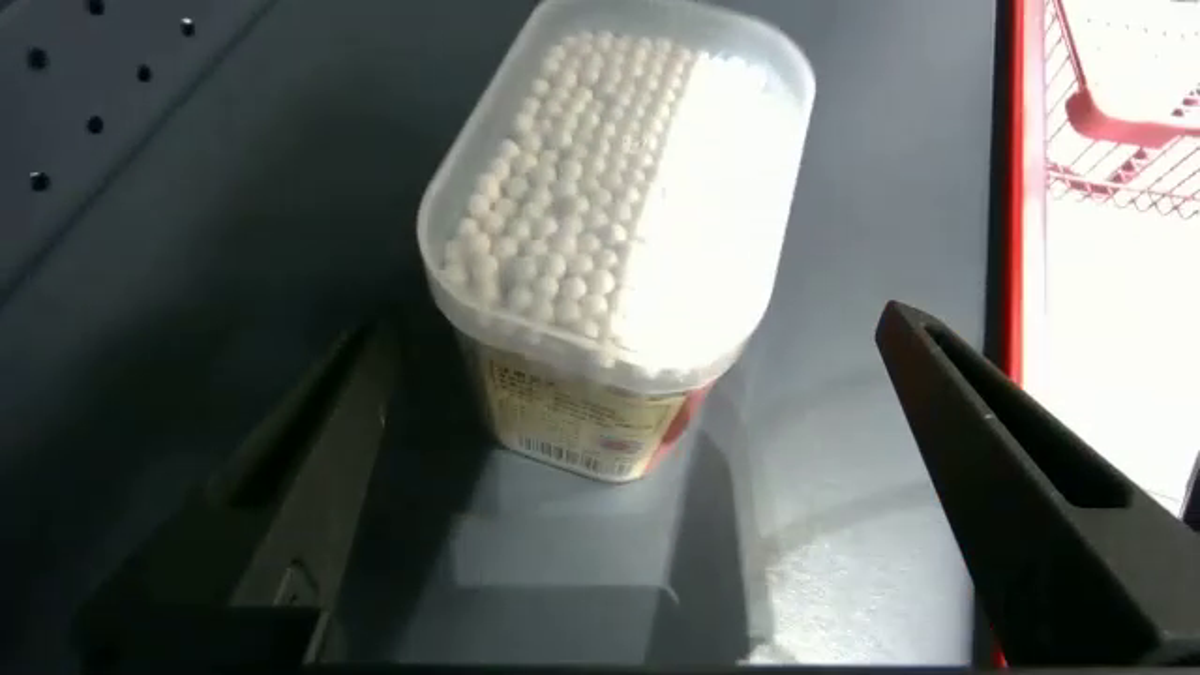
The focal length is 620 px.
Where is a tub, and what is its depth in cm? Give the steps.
Pixel: (619, 205)
Endpoints: (429, 186), (776, 272)
Size in pixels = sqrt((776 - 429)**2 + (272 - 186)**2) = 357 px
Physical size ~ 6.5 cm
Depth = focal length * physical size / size in pixels = 620 * 6.5 / 357 = 11.3 cm
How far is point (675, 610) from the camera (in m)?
0.16
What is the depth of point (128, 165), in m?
0.21
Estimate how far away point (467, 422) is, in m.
0.18
